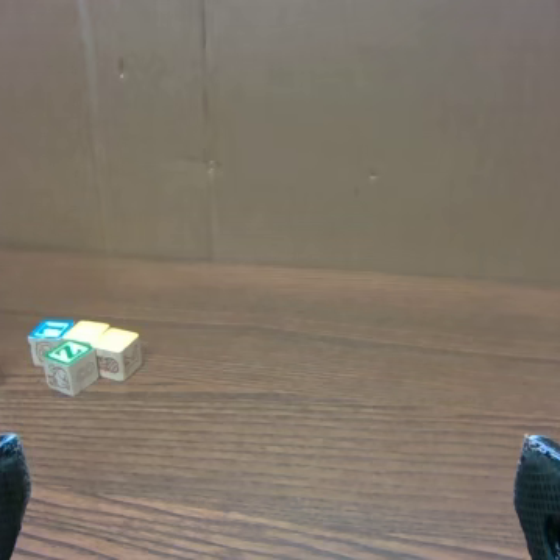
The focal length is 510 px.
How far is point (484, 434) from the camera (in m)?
0.37
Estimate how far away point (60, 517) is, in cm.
30.3
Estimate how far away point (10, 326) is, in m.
0.50
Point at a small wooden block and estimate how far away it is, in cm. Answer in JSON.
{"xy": [119, 343], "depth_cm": 41.8}
